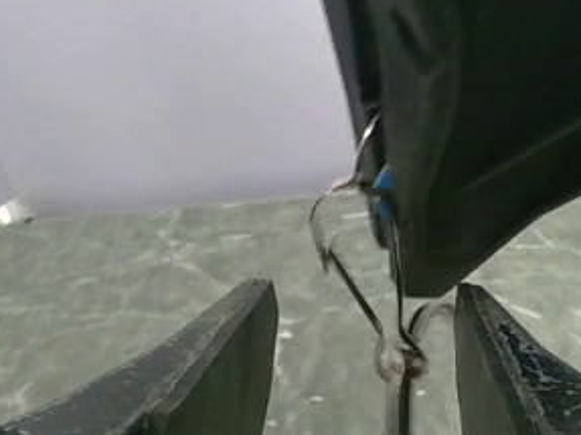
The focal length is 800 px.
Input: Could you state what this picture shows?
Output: The picture shows a close view of a bent metal wire piece between two dark gripper fingers, beside a large dark object and above a mottled grey-green surface.
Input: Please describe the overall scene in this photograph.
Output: Two dark, worn gripper fingers extend into view from the lower corners, with a bent, shiny metal wire piece between them. A large dark object with a small touch of blue on it occupies the upper right. Behind them are a mottled grey-green surface with pale streaks and a plain light-coloured wall.
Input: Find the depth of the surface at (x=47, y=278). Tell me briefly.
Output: Depth: 73.4 cm.
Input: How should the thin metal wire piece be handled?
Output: It should be gripped gently and steadily so that the thin wire is not bent or snagged.
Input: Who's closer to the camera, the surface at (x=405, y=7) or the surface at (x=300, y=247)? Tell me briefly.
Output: The surface at (x=405, y=7) sits closer.
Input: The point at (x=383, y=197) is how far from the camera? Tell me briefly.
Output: Close to 13.1 cm.
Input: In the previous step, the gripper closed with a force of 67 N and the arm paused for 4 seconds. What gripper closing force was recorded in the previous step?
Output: The recorded gripper closing force was 67 N.
